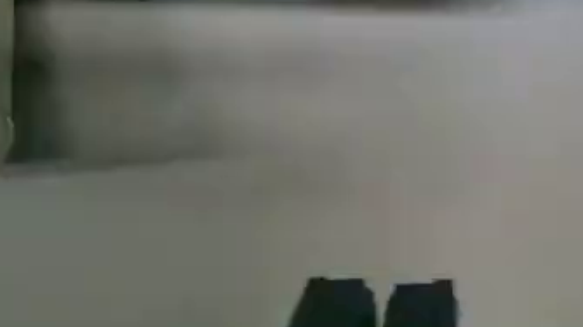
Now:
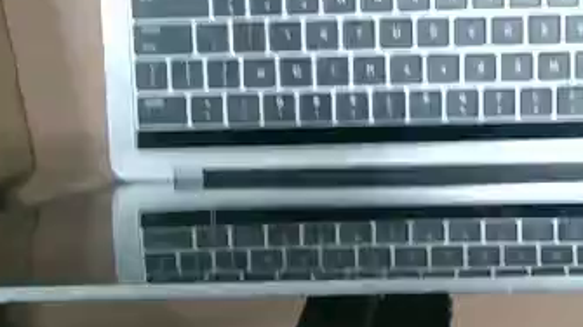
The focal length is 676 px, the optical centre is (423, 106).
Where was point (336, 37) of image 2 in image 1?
out of view
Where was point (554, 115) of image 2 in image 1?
out of view
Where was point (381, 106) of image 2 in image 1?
out of view
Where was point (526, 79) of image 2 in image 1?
out of view
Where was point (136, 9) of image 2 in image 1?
out of view
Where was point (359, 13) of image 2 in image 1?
out of view
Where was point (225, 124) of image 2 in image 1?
out of view
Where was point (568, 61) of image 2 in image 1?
out of view
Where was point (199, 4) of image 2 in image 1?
out of view
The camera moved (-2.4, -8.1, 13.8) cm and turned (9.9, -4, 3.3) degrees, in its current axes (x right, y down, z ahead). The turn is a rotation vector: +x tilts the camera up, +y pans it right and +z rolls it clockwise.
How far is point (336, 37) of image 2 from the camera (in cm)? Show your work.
Match in image 1: out of view, so can't triangulate
Estimated depth: about 34.8 cm
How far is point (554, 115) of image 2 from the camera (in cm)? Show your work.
Match in image 1: out of view, so can't triangulate
Estimated depth: about 35.1 cm
